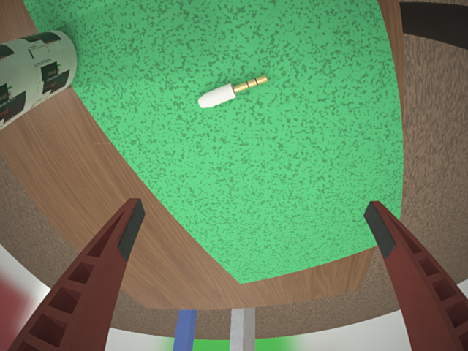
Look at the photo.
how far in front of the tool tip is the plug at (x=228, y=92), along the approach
approximately 13 cm
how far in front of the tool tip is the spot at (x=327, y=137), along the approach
approximately 14 cm
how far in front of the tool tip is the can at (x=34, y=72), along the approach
approximately 8 cm
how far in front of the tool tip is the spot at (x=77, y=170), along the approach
approximately 15 cm
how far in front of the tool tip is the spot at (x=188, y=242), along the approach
approximately 15 cm
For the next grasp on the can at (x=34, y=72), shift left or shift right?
left
